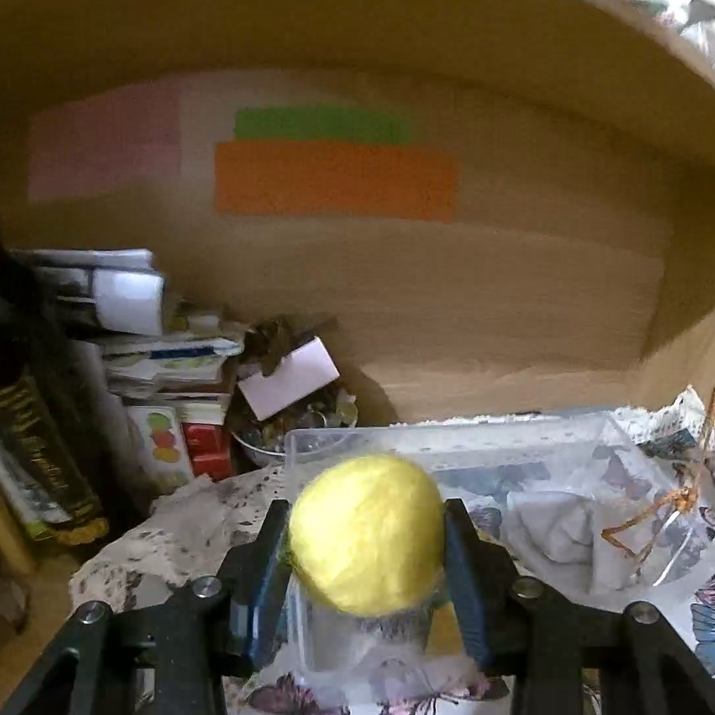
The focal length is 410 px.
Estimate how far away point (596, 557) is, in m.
0.255
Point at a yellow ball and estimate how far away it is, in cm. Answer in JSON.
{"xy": [367, 531], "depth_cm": 9.7}
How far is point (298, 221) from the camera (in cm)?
29.6
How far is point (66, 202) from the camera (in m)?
0.229
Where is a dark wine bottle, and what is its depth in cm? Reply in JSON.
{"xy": [60, 439], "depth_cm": 16.0}
